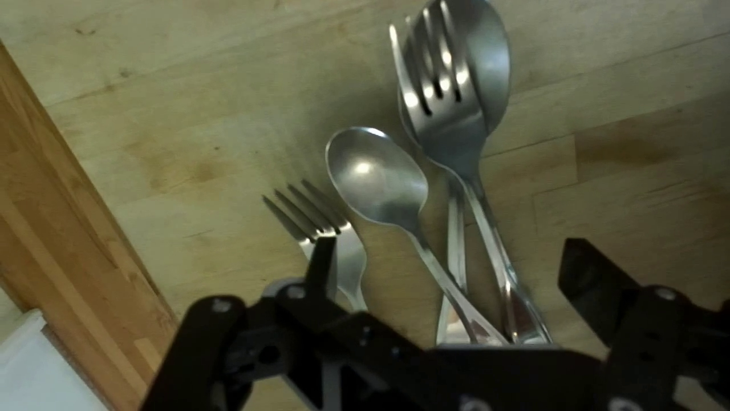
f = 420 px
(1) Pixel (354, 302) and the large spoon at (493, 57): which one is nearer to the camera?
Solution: It's the large spoon at (493, 57).
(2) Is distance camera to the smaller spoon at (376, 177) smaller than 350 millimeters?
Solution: Yes
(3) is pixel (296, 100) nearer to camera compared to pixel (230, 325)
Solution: No
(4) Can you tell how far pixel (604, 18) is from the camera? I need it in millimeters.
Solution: Approximately 154 millimeters.
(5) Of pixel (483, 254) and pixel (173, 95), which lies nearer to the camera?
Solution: Pixel (173, 95) is in front.
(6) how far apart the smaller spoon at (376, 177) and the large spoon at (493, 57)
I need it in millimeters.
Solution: I'd say 61 millimeters.
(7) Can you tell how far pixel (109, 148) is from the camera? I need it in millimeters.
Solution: Around 176 millimeters.
